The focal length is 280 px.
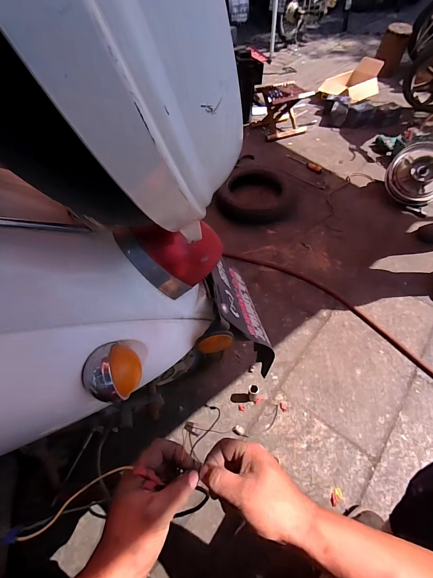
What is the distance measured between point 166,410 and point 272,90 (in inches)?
76.49

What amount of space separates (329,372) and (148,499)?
73.4 cm

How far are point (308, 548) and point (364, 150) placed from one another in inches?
78.74

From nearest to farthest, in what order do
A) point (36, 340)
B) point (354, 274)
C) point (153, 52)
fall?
point (153, 52)
point (36, 340)
point (354, 274)

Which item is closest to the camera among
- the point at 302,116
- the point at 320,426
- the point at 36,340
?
the point at 36,340

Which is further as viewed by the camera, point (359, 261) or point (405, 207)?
point (405, 207)

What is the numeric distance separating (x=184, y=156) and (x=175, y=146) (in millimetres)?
10

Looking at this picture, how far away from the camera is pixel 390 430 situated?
78.9 centimetres

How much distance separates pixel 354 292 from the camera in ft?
3.53

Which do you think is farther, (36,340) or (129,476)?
(36,340)

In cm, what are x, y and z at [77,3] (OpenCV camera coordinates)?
(-4.0, -8.2, 8.1)

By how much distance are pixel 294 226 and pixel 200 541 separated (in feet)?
3.71

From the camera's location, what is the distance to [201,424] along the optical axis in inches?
32.19

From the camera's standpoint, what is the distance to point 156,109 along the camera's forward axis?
0.11 m

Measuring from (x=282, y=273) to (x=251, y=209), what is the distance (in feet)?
1.19

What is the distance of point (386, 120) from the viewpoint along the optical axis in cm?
191.6

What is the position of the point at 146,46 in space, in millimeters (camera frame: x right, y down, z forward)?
(-25, -87, 101)

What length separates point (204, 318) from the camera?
46.0 centimetres

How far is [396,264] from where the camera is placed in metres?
1.20

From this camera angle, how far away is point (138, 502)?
0.984ft

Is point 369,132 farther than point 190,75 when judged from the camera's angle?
Yes

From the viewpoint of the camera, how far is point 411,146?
1.39 meters

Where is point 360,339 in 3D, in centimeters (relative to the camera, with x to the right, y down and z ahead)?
(49.0, 17.1, 96.1)
